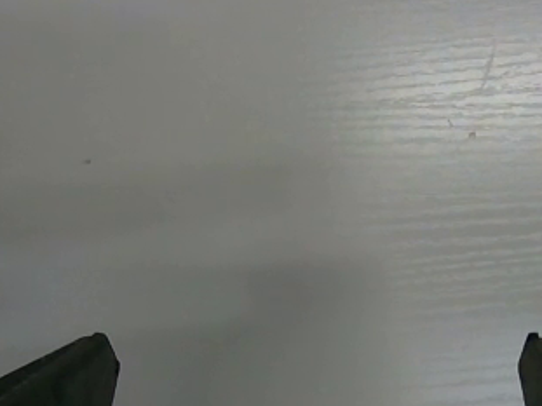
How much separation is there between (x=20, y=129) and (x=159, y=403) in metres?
0.095

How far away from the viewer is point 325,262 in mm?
219

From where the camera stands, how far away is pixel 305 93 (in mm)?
212

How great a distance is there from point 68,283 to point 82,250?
11 mm

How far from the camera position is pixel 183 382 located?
22.3 centimetres

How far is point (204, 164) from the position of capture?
0.214 metres

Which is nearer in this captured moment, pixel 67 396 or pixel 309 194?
pixel 67 396

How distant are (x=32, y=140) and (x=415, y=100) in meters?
0.116

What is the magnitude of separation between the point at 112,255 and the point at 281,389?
7.0 cm

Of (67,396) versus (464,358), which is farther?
(464,358)

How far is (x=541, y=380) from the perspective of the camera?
0.425 ft

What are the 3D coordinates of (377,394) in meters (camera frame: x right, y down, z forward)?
(0.036, 0.065, 0.226)

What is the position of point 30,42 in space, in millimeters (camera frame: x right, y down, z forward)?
(-68, -45, 208)

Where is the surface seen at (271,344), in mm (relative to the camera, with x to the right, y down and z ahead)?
(0, 46, 222)

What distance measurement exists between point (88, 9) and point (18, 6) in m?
0.019

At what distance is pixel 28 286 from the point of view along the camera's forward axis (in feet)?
0.711

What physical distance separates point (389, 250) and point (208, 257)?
58mm

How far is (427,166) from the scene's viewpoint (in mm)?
216

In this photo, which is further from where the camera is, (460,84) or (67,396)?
(460,84)

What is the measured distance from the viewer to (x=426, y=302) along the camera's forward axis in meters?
0.222

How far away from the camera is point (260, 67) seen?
21.1 centimetres
